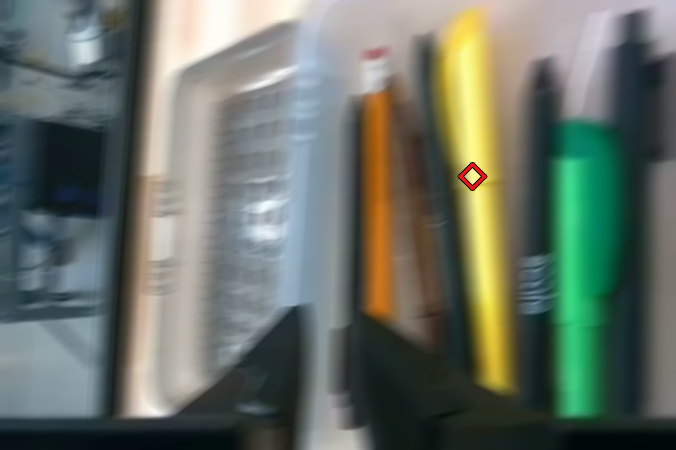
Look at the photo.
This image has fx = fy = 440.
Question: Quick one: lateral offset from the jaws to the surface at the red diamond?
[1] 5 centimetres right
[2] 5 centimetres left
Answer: 1

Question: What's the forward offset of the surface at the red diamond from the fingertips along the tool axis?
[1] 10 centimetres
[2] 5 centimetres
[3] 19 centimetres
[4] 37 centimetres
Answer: 2

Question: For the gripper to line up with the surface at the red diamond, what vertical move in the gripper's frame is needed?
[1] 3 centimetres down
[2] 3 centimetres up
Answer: 2

